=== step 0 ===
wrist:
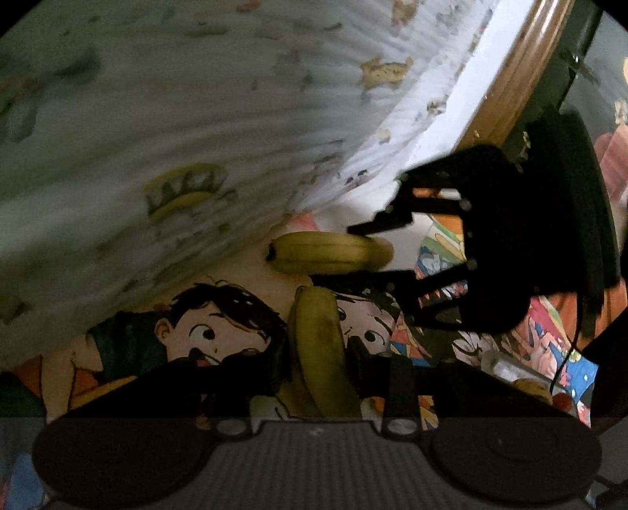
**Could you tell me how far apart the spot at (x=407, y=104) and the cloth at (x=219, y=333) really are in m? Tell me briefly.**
I get 0.267 metres.

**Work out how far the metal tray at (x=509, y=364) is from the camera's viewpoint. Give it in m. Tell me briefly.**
The metal tray at (x=509, y=364) sits about 0.243 metres away.

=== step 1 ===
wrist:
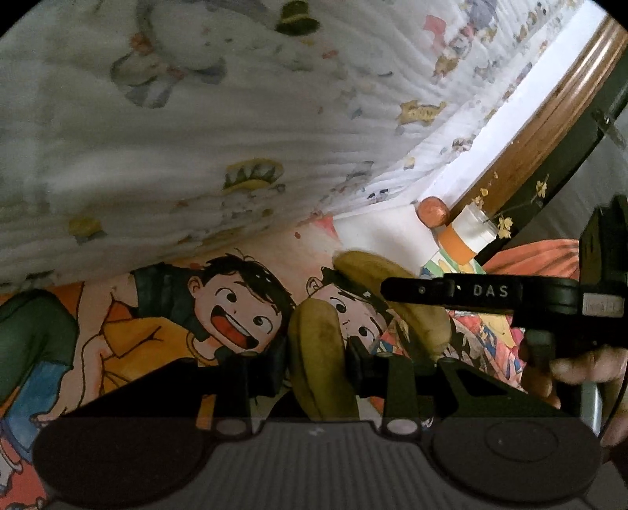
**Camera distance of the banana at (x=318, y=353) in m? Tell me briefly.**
0.139 metres from the camera.

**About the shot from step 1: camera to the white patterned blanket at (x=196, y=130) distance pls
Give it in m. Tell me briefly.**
0.088 metres from the camera.

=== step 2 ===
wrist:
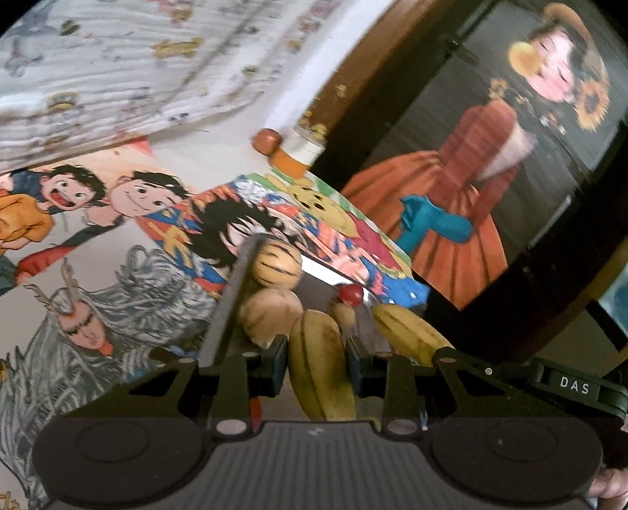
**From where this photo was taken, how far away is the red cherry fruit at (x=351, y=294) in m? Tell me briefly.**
Depth: 0.358 metres.

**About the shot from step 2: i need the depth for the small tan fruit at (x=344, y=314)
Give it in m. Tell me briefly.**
Close to 0.319 metres.

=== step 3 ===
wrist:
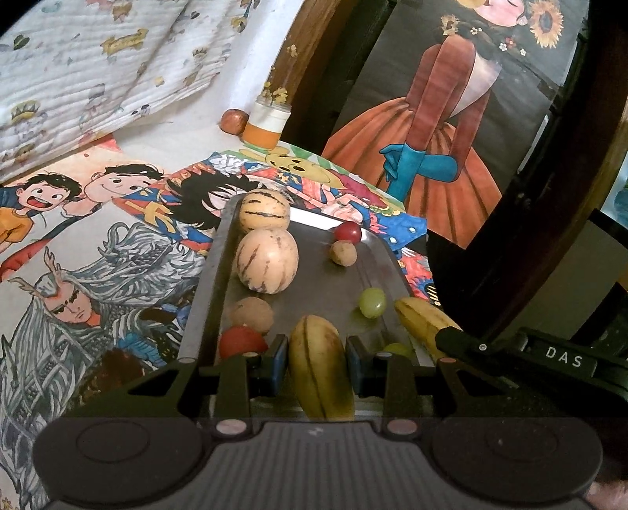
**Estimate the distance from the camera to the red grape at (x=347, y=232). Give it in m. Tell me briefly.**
It's about 0.340 metres away.

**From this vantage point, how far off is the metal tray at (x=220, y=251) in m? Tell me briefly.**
About 0.228 metres.

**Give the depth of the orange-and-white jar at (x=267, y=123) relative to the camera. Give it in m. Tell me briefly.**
Roughly 0.533 metres.

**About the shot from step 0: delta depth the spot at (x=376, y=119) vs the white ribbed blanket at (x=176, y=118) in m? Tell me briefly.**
Around 0.119 metres deeper.

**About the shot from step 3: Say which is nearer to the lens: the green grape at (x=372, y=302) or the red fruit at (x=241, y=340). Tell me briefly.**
The red fruit sits closer.

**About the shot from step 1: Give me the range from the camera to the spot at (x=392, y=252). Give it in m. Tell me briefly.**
It's 0.377 metres away.

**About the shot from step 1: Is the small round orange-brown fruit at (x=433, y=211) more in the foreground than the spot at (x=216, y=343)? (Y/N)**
N

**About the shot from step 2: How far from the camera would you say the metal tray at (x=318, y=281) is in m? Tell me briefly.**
Roughly 0.375 metres.

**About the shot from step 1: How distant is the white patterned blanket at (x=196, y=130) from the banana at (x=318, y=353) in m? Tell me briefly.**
~0.112 metres

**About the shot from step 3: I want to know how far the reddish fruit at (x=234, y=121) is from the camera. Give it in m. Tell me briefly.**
It's roughly 0.564 metres from the lens.

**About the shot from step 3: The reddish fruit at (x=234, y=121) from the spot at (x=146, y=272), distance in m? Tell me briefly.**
It's about 0.504 metres.

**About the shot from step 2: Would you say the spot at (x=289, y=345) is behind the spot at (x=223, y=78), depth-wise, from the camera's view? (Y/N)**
N

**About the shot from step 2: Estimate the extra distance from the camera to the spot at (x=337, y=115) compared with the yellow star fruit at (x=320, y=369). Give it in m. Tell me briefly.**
Roughly 0.474 metres farther from the camera.

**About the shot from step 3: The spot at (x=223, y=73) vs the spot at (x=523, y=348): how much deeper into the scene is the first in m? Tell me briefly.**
Roughly 0.372 metres farther from the camera.

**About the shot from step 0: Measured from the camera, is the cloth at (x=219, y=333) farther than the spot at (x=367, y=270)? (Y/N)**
N

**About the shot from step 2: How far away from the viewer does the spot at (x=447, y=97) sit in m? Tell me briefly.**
Estimated at 0.688 metres.

